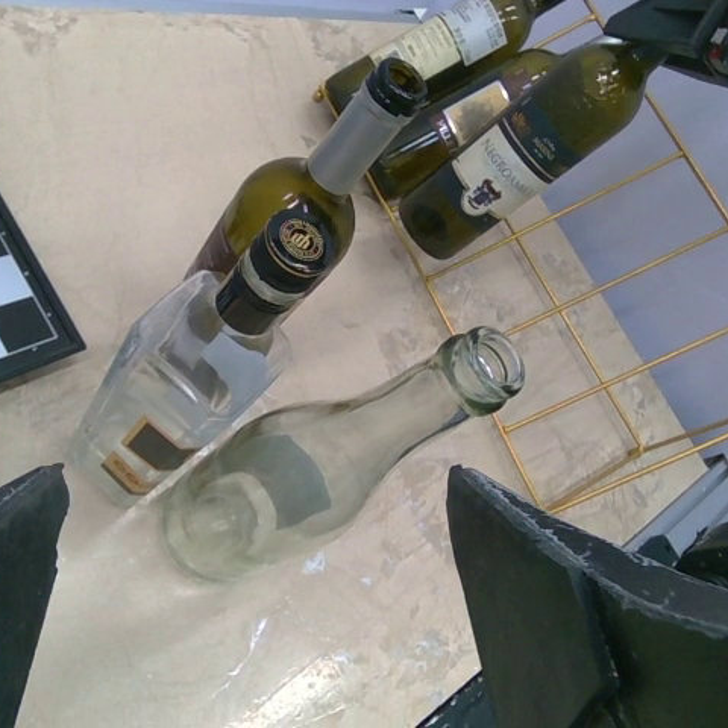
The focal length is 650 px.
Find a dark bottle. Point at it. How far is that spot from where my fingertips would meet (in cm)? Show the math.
Where the fingertips would meet: at (255, 477), depth ≈ 14.8 cm
Dark bottle: at (572, 112), depth ≈ 49.0 cm
Ahead = object depth - fingertip depth = 49.0 - 14.8 = 34.2 cm
Right of the fingertips ≈ 22.2 cm
Down from the fingertips ≈ -21.9 cm
Straight-line distance = sqrt(ahead^2 + right^2 + down^2) = sqrt(34.2^2 + 22.2^2 + (-21.9)^2) = 46.3 cm
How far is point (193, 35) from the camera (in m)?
0.69
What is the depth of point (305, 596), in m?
0.49
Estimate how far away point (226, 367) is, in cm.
29.3
